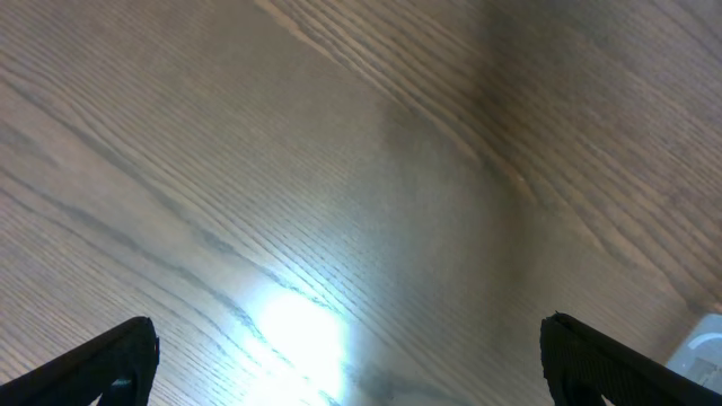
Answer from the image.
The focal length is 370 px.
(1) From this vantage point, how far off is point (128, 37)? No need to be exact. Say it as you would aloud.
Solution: Thirty-three centimetres
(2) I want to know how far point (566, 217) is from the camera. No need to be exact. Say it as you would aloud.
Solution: Thirty-two centimetres
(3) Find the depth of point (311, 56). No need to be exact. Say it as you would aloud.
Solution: Thirty-two centimetres
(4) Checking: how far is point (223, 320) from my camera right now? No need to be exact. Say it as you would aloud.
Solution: Thirty-four centimetres
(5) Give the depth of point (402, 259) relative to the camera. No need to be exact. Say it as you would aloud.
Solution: Thirty-three centimetres
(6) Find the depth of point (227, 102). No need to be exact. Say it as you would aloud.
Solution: Thirty-three centimetres
